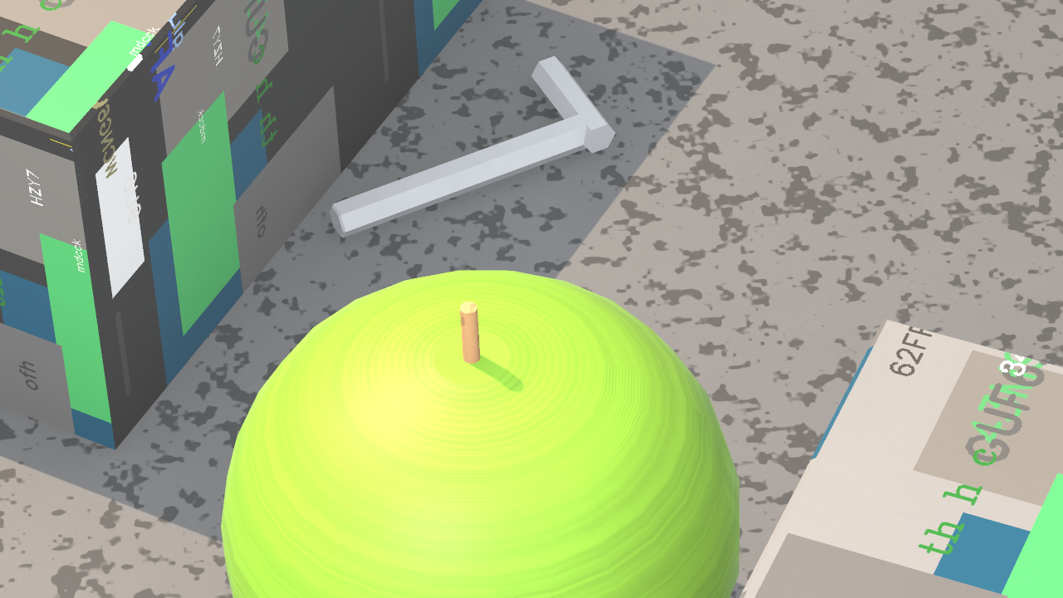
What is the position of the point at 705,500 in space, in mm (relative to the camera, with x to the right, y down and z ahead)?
(25, 29, 672)

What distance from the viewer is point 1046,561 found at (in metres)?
0.600

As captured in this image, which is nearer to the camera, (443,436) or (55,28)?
(443,436)

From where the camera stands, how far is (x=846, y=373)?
29.97 inches

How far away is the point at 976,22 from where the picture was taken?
822 millimetres

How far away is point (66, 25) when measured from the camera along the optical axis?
2.372 ft

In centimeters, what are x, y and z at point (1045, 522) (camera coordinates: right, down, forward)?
(6.8, 2.9, 60.4)

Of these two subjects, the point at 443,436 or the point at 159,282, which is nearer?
the point at 443,436

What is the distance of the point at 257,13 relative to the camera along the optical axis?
0.749 m

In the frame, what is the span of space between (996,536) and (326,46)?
211mm

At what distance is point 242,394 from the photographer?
2.502 ft

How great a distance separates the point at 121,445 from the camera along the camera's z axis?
755 millimetres

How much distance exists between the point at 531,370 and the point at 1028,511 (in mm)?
90

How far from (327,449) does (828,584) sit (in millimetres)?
95

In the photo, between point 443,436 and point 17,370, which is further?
point 17,370

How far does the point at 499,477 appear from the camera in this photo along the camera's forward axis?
65.5 cm

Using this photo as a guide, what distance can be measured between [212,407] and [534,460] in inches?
4.61
